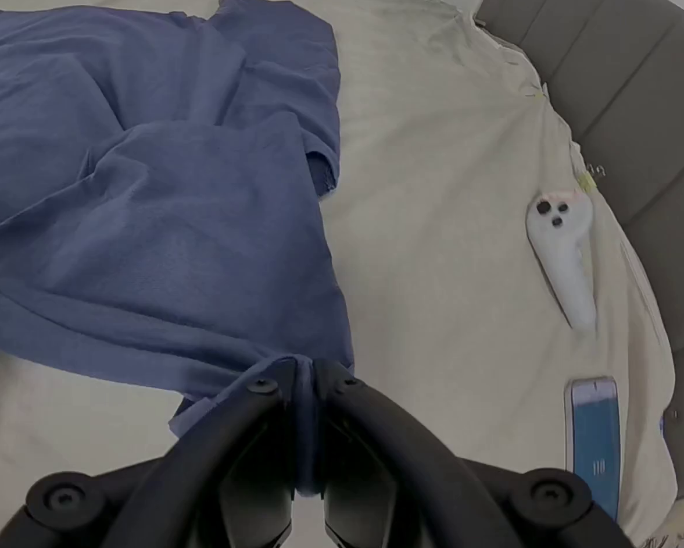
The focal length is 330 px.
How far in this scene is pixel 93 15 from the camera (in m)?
0.233

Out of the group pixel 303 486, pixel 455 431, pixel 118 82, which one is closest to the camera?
pixel 303 486

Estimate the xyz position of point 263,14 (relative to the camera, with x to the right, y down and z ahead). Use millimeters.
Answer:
(-90, -308, 304)

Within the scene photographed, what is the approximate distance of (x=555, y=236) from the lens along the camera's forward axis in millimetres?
253

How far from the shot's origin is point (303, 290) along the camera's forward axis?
0.184 meters

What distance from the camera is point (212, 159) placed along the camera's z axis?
0.642 ft

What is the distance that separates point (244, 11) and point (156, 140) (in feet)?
0.810

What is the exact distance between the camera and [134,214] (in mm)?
160

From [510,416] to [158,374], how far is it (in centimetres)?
21.6

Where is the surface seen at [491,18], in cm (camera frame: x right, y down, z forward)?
(39.8, -61.5, 60.6)

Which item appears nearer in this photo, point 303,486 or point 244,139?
point 303,486

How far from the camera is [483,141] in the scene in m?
0.313

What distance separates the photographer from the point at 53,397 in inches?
5.02

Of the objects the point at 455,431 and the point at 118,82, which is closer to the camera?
the point at 455,431

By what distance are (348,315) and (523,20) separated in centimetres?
73.0

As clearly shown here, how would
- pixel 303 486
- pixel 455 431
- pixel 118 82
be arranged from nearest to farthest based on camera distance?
pixel 303 486
pixel 455 431
pixel 118 82

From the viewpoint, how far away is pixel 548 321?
9.58 inches

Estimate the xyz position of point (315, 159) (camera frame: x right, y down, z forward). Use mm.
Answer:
(-19, -84, 232)

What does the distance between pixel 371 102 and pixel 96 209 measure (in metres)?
0.262

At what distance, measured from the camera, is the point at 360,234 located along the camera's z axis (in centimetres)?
22.5

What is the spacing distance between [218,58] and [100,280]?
8.81 inches

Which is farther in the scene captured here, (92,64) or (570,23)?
(570,23)

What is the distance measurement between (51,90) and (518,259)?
433 millimetres
